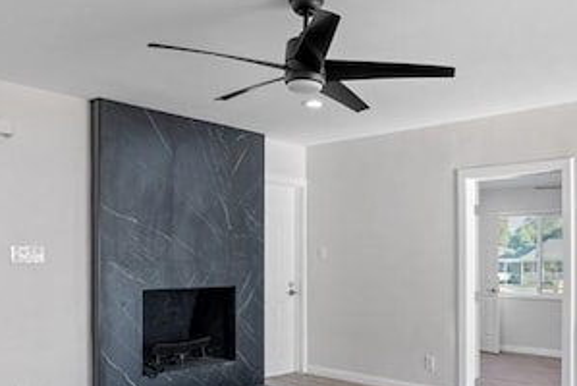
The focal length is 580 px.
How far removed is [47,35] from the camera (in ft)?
11.5

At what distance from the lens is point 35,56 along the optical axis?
12.7ft

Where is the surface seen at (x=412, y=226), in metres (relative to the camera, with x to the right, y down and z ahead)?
(1.18, 0.33, 5.42)

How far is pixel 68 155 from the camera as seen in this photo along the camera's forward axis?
15.5 ft

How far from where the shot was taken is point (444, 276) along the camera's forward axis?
5.11 meters

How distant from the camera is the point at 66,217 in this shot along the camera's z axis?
467 cm

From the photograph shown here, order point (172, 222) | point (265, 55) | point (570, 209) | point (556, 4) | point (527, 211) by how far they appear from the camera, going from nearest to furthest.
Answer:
point (556, 4), point (265, 55), point (570, 209), point (172, 222), point (527, 211)

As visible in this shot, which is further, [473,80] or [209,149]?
[209,149]

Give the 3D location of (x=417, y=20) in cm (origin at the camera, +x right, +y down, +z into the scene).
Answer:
(67, -86, 303)

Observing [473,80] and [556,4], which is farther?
[473,80]

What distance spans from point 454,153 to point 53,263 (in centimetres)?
339

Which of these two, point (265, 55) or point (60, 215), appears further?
point (60, 215)

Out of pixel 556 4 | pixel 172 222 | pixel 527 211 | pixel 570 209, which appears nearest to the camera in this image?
pixel 556 4

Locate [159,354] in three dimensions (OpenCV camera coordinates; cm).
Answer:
(-113, 144, 523)

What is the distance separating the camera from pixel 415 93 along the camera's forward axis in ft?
14.2

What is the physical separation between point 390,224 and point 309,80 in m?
3.14

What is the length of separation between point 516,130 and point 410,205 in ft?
3.95

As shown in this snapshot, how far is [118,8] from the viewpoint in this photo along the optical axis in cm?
310

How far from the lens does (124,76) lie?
4198 mm

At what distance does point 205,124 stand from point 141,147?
0.68 metres

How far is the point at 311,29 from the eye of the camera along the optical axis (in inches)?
100

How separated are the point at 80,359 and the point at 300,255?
2551mm

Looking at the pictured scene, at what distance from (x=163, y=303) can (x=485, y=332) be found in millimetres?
4545
